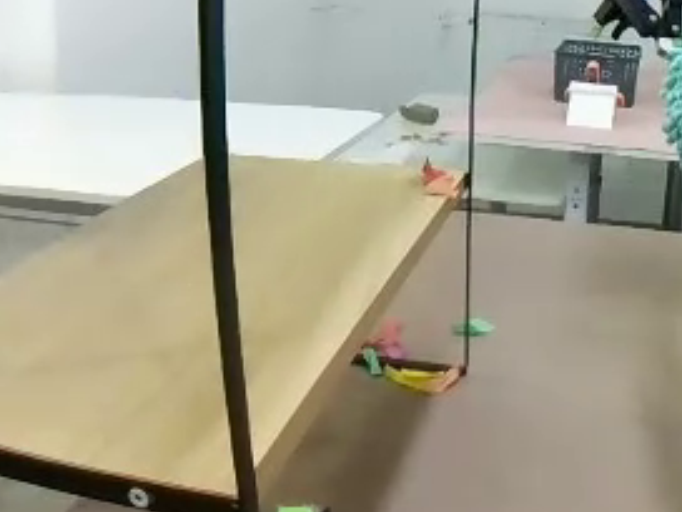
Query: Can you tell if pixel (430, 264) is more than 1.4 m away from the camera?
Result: no
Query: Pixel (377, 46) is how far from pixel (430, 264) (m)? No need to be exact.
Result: 2.7 m
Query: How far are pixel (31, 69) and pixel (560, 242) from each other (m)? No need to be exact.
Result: 1.4 m
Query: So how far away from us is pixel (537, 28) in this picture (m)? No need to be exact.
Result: 3.3 m
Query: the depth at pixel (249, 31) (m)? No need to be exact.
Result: 2.9 m
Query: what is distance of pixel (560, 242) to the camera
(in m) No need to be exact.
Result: 0.9 m
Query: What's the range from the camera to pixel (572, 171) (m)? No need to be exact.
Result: 2.0 m
